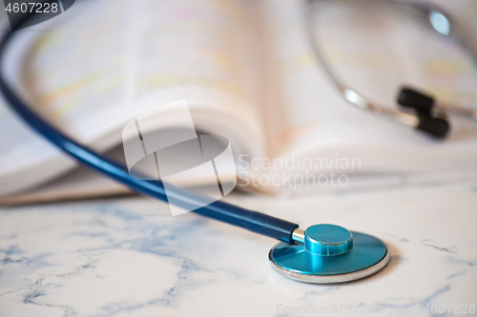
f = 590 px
Please determine whether the stethoscope chest piece is closer to the camera than the spot at pixel (44, 149). -> yes
Which is more close to camera, the spot at pixel (57, 166) or the spot at pixel (183, 231)? -> It's the spot at pixel (183, 231).
In three-dimensional space, how far apart are the spot at pixel (352, 159) and the stethoscope chest piece at (330, 255)? Answer in mm. -> Close to 88 mm.
Estimate the camera's range to the spot at pixel (352, 159). Answer in mm. -> Around 298 mm.
What distance is there between the spot at pixel (57, 166) and the spot at pixel (183, 231)? Answer in mm. -> Somewhere around 85 mm.
